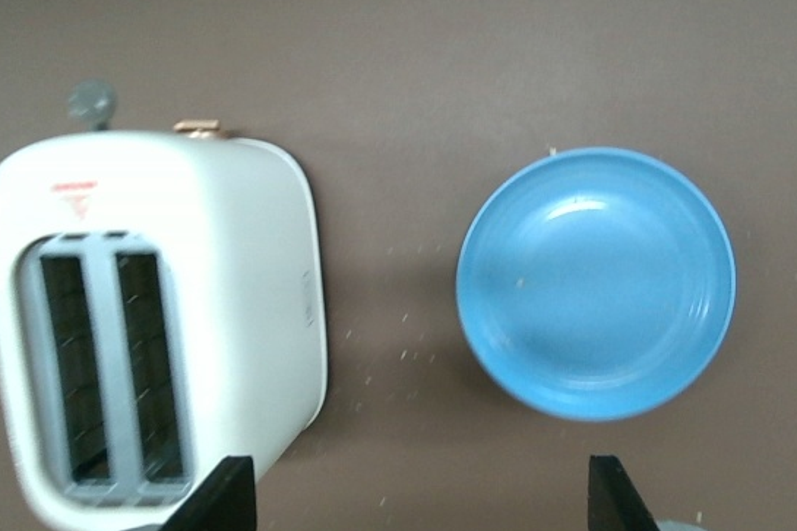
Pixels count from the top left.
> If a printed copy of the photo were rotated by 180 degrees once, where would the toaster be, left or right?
Right.
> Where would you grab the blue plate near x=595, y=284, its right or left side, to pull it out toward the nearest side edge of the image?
Right.
